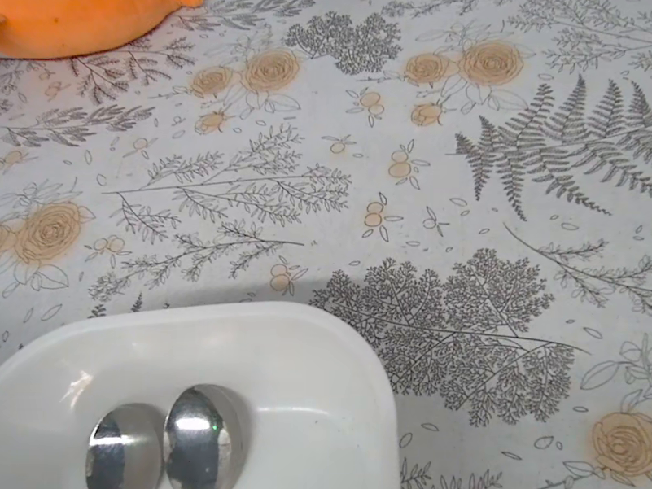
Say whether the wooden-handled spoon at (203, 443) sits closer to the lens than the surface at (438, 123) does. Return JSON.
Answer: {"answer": true}
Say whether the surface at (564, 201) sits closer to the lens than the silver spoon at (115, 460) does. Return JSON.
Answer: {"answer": false}
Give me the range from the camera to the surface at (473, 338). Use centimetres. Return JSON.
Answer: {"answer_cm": 25.1}
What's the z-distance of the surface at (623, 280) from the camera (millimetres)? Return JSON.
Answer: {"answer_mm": 254}
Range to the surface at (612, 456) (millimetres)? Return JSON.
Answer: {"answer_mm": 208}
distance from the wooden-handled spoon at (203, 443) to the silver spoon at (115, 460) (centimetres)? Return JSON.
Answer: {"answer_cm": 3.8}
